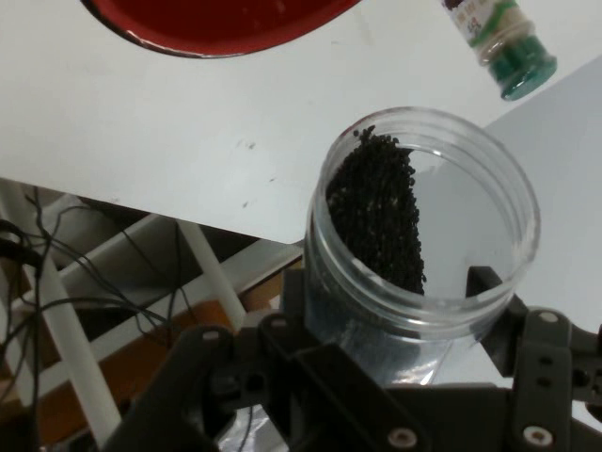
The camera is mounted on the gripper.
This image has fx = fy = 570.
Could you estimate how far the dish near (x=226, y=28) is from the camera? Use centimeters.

Its depth is about 23.5 cm.

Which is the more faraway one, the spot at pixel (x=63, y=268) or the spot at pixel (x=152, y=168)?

The spot at pixel (x=63, y=268), it's more distant.

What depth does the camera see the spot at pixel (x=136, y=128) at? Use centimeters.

Somewhere near 36.8 cm.

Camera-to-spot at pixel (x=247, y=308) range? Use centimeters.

Its depth is about 138.7 cm.

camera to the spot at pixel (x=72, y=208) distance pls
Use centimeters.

147.7 cm.

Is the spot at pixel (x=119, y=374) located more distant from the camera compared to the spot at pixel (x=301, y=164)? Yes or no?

Yes.

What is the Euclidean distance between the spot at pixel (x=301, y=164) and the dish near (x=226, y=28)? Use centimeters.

Straight line: 34.2 cm.

